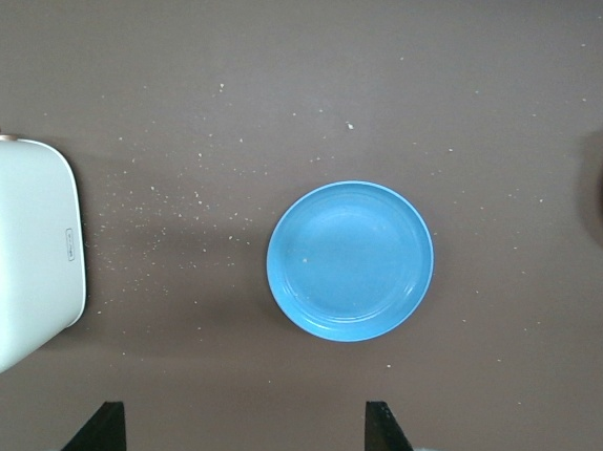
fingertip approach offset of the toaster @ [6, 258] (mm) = 196
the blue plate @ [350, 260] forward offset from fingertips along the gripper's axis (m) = 0.34
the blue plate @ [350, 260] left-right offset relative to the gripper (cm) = right 11
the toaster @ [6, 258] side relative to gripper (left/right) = left
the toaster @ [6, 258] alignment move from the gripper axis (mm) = left 225, then up 43
